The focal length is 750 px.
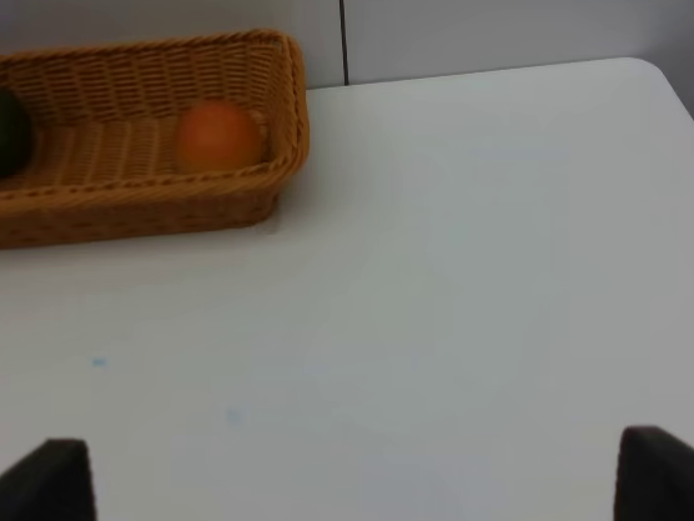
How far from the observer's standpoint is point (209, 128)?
54.6 cm

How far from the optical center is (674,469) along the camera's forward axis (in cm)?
10.1

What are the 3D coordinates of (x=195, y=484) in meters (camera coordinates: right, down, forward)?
(-0.083, 0.122, 0.408)

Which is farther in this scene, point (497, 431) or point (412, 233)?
point (412, 233)

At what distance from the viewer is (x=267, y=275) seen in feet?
1.706

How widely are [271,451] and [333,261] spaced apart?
154mm

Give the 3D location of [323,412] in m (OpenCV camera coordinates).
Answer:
(-0.013, 0.089, 0.436)

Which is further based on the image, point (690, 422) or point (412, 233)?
point (412, 233)

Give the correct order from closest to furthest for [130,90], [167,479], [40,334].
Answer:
[167,479]
[40,334]
[130,90]

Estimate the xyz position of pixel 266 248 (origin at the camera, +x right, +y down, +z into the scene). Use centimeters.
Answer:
(-5.8, -0.9, 54.0)

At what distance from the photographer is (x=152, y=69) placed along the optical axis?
623mm

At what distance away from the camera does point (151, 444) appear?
0.428 meters

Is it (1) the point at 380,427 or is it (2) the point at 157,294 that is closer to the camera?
(1) the point at 380,427

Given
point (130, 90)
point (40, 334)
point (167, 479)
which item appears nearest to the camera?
point (167, 479)

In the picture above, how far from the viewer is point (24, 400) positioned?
45.5cm

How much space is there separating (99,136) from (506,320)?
36.7 cm

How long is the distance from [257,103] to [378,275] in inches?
8.59

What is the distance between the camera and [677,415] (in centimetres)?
42.3

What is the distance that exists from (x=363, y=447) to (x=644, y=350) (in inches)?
7.08

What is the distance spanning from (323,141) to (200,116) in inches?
4.57

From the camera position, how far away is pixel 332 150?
0.619 meters

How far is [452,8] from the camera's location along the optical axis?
0.637 meters

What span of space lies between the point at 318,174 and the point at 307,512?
287mm
